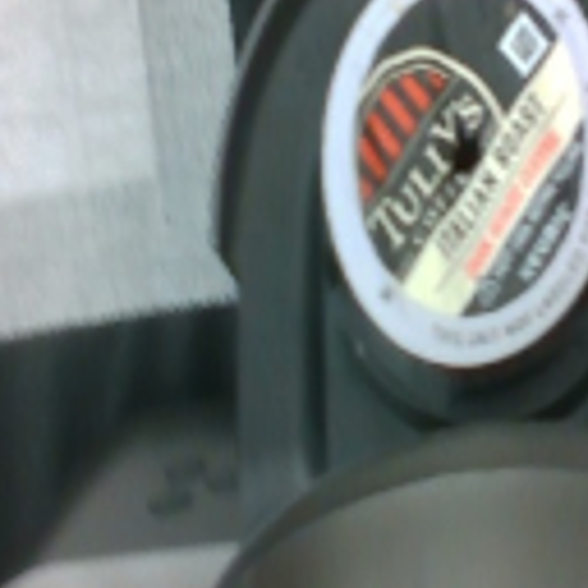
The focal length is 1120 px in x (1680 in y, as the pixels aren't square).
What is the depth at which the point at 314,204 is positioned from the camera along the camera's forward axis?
0.214m

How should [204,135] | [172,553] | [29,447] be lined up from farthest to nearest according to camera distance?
[29,447] → [204,135] → [172,553]

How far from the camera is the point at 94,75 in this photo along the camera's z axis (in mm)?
504

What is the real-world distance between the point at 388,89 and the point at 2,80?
0.348m

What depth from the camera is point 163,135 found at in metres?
0.503

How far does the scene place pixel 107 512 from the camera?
42.6 centimetres

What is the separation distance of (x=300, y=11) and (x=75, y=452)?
1.111 ft

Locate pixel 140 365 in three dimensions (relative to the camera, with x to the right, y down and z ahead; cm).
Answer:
(-7.1, 2.2, 52.3)

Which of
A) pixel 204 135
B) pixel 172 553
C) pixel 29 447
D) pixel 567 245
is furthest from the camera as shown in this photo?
pixel 29 447

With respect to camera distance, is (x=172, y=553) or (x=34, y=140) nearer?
(x=172, y=553)

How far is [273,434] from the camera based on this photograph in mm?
207

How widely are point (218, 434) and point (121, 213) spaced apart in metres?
0.090

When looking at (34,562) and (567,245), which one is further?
(34,562)

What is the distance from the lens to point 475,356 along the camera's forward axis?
0.611 ft

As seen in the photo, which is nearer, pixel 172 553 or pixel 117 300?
pixel 172 553

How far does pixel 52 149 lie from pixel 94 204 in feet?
0.080

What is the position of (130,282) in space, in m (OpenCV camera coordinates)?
(-0.074, -0.004, 0.518)

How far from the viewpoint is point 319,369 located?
0.209 metres

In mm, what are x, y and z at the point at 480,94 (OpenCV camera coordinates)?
(32, -23, 195)

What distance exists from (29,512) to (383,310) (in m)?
0.386

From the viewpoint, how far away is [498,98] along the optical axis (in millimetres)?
194

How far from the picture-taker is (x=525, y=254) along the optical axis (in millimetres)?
187

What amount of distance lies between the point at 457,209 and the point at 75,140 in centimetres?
34.5
